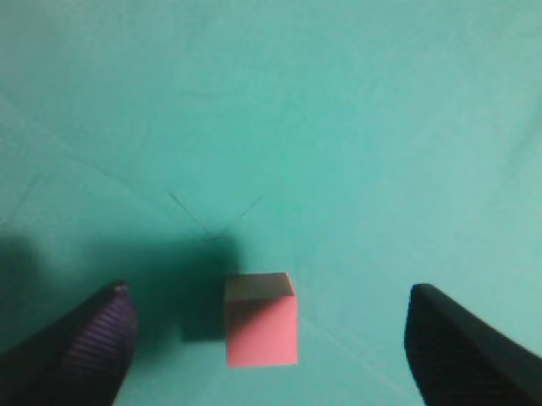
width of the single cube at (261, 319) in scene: 3.1 centimetres
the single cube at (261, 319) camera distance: 17.4 centimetres
